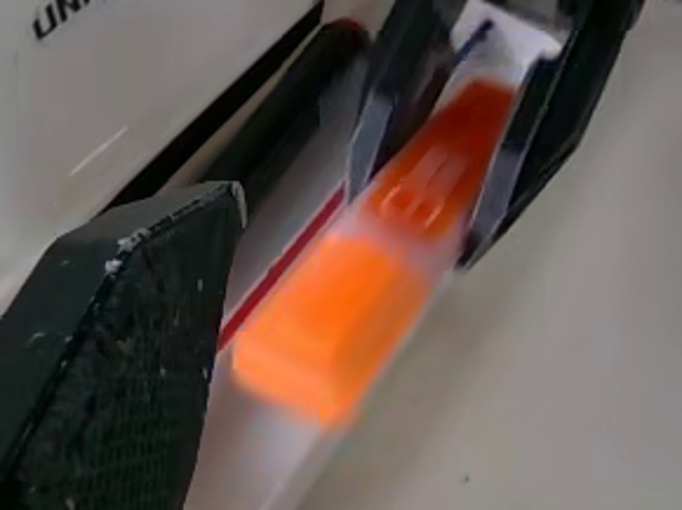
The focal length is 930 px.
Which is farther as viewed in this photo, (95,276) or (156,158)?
(156,158)

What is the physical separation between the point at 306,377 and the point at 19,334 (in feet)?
0.405

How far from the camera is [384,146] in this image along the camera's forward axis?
21.7 centimetres

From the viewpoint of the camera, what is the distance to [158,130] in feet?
0.903

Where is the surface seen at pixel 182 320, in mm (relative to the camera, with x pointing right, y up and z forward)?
(-14, -6, 87)

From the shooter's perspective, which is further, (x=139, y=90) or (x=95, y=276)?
(x=139, y=90)

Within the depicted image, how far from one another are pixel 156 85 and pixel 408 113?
8.5 centimetres

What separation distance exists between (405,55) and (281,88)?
0.071 metres

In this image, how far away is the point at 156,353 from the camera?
0.081 meters

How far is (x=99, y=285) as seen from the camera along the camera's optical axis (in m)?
0.073

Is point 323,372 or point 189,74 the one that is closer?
point 323,372

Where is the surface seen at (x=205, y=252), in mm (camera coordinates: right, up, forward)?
(-13, 0, 94)

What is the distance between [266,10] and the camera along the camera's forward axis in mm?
296

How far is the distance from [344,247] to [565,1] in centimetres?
8.3

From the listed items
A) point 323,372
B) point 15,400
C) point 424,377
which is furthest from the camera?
point 424,377

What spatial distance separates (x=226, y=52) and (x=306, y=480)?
0.129m

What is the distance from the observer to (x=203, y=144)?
287 mm

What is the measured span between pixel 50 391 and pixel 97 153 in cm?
20.6

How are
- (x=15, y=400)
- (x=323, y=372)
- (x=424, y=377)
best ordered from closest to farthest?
(x=15, y=400)
(x=323, y=372)
(x=424, y=377)

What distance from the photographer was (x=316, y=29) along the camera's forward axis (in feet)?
1.047

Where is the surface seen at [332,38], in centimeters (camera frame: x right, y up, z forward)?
(-0.3, 6.8, 29.0)

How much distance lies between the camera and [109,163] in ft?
0.872

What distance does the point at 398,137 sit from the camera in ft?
0.725
